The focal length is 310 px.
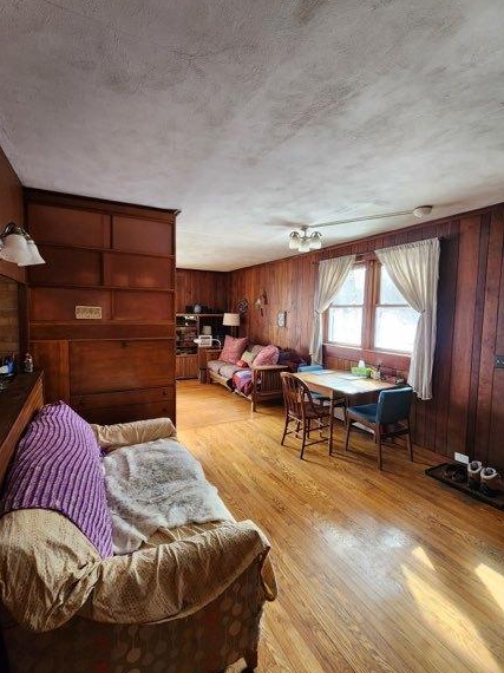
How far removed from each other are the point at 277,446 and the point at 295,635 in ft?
6.64

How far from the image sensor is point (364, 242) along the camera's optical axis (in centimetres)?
399

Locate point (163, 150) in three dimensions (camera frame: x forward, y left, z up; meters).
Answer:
(1.80, 0.52, 1.10)

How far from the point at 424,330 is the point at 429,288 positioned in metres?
0.42

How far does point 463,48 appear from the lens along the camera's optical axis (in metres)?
1.08

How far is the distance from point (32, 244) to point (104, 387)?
4.74 ft

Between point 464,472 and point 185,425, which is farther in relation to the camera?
point 185,425

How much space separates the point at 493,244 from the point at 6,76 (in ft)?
11.4

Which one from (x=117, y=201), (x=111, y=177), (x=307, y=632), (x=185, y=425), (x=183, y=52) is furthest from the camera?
(x=185, y=425)

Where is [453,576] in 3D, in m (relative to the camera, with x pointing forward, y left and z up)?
(1.86, -1.15, -1.37)

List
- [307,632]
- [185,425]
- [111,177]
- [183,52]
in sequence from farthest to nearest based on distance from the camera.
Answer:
[185,425]
[111,177]
[307,632]
[183,52]

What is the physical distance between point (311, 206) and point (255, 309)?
366cm

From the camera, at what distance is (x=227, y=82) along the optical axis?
1239mm

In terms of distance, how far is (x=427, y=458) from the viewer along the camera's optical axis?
325 centimetres

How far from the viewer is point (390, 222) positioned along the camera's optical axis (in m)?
3.27

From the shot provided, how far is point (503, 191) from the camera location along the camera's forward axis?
2.44m

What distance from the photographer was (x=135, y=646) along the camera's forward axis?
1041 mm

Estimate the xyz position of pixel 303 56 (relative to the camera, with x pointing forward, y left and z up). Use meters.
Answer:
(1.11, -0.19, 1.02)

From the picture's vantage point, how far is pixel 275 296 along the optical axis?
5742 millimetres

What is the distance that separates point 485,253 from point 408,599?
271 centimetres

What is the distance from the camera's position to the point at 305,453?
11.0ft

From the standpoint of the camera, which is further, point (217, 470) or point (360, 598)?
point (217, 470)

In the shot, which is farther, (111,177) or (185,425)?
(185,425)
